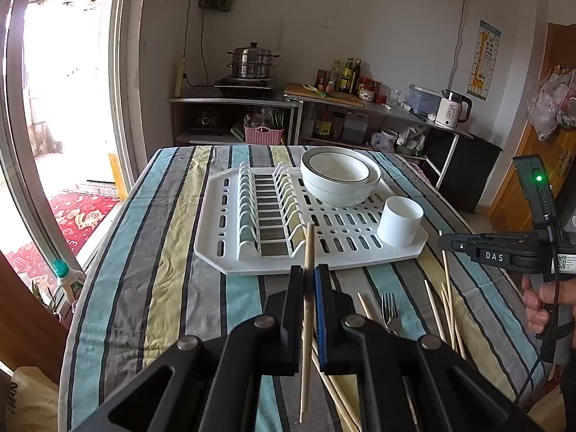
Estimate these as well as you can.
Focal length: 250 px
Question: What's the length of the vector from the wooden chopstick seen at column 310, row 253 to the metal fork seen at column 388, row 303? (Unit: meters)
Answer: Looks like 0.234 m.

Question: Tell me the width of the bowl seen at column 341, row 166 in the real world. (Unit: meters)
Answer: That'd be about 0.143 m.

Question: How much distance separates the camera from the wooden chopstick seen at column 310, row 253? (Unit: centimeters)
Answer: Approximately 13.9 cm.

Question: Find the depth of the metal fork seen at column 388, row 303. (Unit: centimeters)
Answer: Roughly 31.5 cm.

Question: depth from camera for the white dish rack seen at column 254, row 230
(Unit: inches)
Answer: 13.9 in, roughly.

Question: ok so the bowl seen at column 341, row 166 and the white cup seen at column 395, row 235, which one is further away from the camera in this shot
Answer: The bowl sits farther back.

